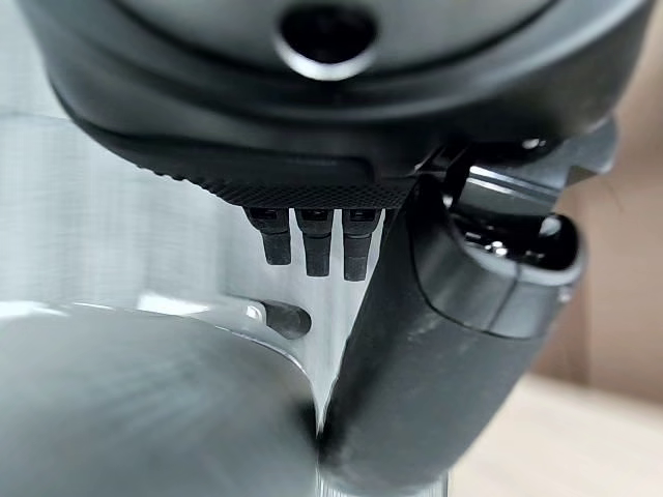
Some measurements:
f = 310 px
<question>Could you work out the distance between the surface at (x=319, y=308) and the surface at (x=175, y=228) in mm? Reply in plain English.</question>
<answer>Roughly 284 millimetres in a straight line.</answer>
<question>Not the pixel distance, the real one: how far is the surface at (x=511, y=142) from the surface at (x=267, y=288) in mm? Reply in plain English.</question>
<answer>Somewhere around 538 millimetres.</answer>
<question>Which lies at the greater depth: the surface at (x=29, y=375) or the surface at (x=267, y=288)? Reply in plain English.</question>
<answer>The surface at (x=267, y=288) lies farther out.</answer>
<question>Is the surface at (x=511, y=142) less than 40 millimetres out from the lens? Write 1 for yes and 0 for no.</question>
<answer>0</answer>
